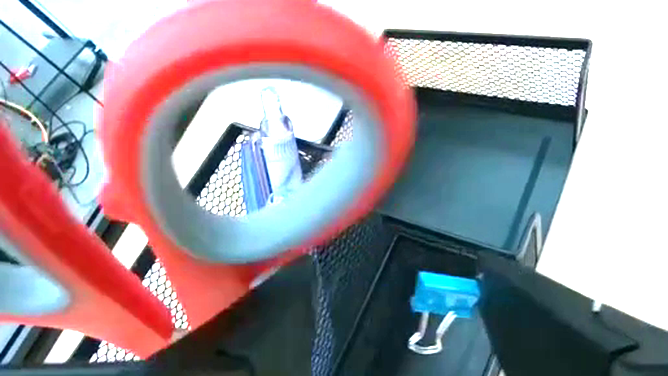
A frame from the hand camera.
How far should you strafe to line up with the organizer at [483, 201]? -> It's 5.3 centimeters right.
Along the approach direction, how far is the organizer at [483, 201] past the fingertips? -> About 10.1 centimeters.
